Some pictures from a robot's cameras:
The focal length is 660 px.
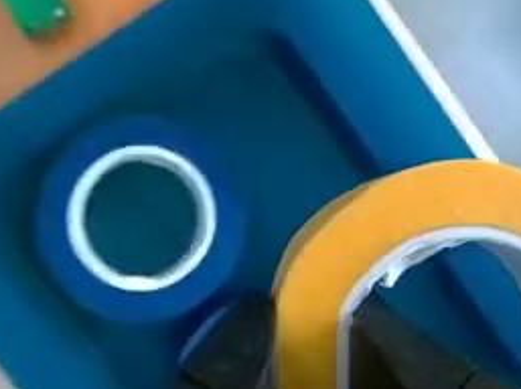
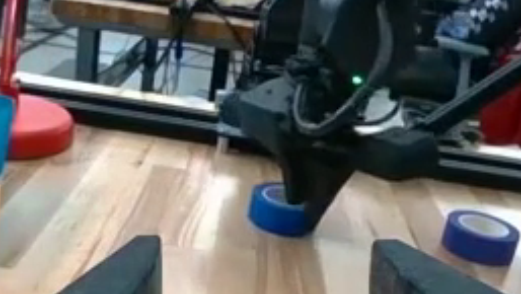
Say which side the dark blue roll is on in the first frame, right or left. left
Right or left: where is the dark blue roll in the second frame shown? right
